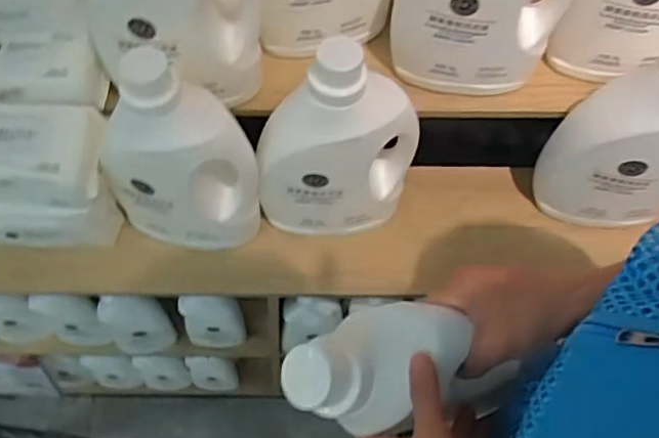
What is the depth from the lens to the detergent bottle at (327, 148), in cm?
72.6
